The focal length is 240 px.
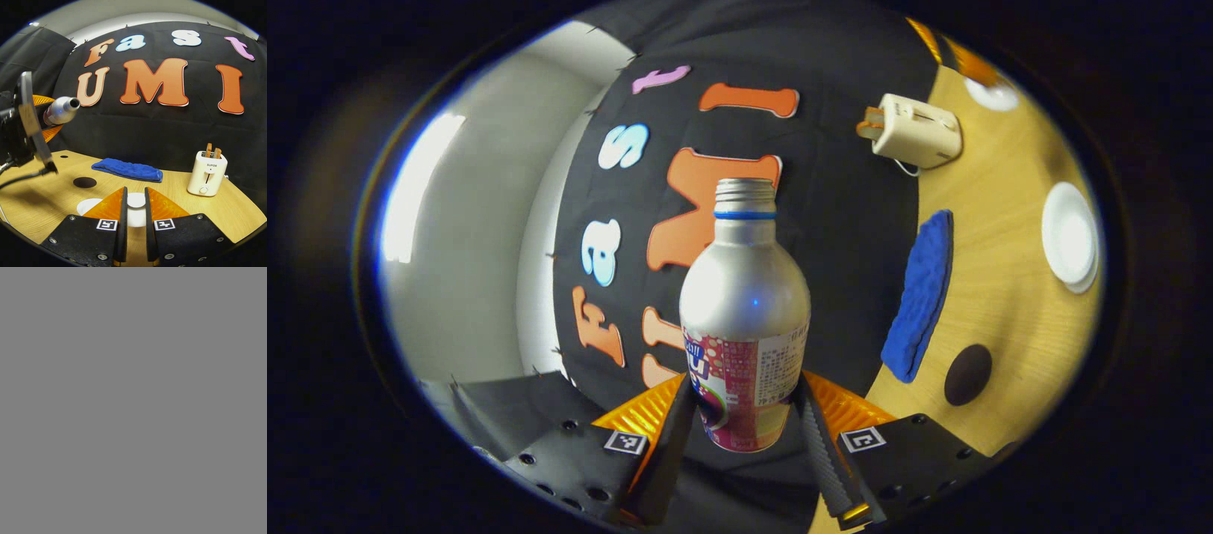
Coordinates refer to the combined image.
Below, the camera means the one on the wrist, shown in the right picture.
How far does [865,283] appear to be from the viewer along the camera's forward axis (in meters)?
0.516

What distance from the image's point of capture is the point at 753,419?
10.8 cm

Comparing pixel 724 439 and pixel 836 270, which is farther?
pixel 836 270

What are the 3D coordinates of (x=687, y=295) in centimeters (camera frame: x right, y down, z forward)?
(-2.3, 1.5, 10.3)

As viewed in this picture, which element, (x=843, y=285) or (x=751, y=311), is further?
(x=843, y=285)

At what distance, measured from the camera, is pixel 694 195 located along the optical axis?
0.619m

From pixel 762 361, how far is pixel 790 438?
0.714 m

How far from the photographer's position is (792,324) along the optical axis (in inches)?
3.76

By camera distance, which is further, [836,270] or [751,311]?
[836,270]

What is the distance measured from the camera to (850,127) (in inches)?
19.84

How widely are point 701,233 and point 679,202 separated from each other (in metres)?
0.130

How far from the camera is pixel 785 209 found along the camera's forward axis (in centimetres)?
57.3

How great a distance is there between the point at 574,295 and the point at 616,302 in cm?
29.8

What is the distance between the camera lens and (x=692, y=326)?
0.326 feet

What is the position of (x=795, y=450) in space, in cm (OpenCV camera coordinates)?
(17.8, 65.1, 52.9)

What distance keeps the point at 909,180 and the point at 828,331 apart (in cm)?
50.0

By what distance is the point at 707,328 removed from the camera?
93mm
